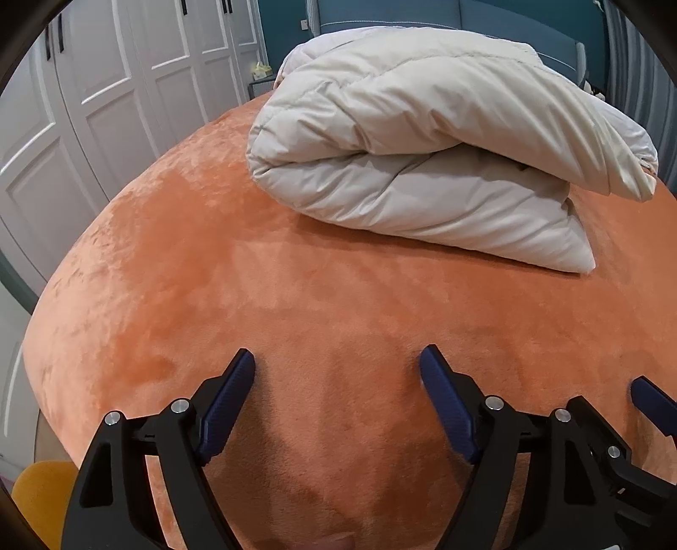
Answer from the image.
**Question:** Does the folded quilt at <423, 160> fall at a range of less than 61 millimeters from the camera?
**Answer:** No

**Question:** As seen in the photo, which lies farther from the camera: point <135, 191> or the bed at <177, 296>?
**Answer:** Looks like point <135, 191>.

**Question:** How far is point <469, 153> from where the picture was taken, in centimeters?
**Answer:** The depth is 11.8 centimeters.

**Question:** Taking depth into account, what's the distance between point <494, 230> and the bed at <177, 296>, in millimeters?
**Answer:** I'd say 201 millimeters.

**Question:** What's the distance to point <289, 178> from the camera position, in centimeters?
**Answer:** It's roughly 13.3 centimeters from the lens.

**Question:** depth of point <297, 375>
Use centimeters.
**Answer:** 11.3 centimeters or so.

